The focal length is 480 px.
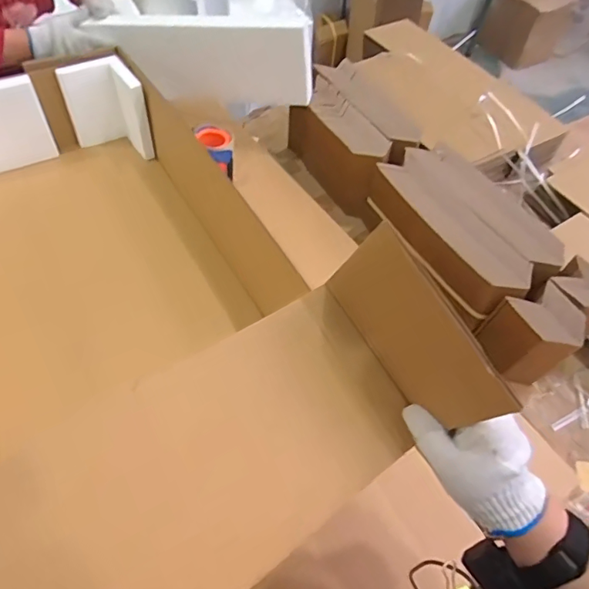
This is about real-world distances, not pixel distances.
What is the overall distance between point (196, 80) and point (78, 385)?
2.447 ft

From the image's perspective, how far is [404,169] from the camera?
90.5 centimetres

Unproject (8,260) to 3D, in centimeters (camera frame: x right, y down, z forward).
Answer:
(-50.2, -6.0, 84.8)

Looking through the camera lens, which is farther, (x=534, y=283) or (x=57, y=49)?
(x=57, y=49)

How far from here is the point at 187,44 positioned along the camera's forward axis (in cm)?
103.0

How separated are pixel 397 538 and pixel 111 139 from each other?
0.906 metres

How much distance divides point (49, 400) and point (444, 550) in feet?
1.822

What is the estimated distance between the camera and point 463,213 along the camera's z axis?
856 mm

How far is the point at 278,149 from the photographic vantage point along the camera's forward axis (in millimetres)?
1235

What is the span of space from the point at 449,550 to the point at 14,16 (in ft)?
3.944

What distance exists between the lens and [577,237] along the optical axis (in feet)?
3.305

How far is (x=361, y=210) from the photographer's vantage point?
40.64 inches

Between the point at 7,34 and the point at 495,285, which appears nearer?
the point at 495,285

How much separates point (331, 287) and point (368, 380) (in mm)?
89

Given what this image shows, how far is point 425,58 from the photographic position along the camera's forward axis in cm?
128.8

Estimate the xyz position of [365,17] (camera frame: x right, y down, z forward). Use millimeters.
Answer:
(308, -1212, 2117)

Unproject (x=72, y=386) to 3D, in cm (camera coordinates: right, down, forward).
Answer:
(-31.5, 13.0, 68.5)

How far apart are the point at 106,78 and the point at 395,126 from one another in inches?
22.49

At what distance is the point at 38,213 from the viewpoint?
0.913 meters

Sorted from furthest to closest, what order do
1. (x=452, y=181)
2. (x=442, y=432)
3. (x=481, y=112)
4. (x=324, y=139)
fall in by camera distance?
(x=481, y=112)
(x=324, y=139)
(x=452, y=181)
(x=442, y=432)

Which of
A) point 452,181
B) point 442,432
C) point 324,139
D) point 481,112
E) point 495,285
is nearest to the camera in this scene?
point 442,432

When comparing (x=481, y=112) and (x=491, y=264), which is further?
(x=481, y=112)

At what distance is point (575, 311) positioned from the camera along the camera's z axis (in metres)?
0.750
